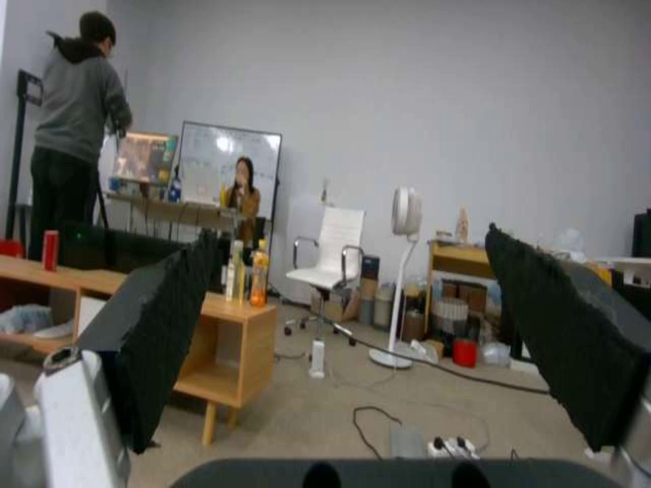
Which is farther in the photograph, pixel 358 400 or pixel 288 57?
pixel 288 57

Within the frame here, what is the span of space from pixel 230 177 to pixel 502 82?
342.3 centimetres

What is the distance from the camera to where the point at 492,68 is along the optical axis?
3.880 metres

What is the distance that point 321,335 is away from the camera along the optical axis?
8.986 feet

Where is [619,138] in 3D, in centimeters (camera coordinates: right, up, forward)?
(318.2, 82.0, 361.9)

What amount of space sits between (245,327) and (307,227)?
3.082 metres

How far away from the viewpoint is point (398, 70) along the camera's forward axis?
4086 mm

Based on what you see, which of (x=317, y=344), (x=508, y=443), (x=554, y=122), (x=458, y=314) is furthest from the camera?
(x=554, y=122)

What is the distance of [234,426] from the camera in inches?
53.43

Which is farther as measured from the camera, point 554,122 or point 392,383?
point 554,122

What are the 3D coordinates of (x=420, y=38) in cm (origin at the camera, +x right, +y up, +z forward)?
(113.7, 185.1, 405.8)

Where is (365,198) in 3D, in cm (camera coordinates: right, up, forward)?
(46.7, 38.3, 408.3)

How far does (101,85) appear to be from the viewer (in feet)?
7.136

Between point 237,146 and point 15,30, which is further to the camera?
point 237,146

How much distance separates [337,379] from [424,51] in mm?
3322

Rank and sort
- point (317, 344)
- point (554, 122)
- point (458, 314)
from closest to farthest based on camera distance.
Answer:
point (317, 344) < point (458, 314) < point (554, 122)

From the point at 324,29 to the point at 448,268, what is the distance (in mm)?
2780

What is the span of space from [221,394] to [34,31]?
12.151 ft

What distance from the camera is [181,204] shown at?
2.591 m

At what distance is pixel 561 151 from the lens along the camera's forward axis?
370.6 cm

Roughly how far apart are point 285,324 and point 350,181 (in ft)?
6.012

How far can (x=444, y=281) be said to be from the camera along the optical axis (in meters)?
3.456

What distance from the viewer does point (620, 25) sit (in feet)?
12.043
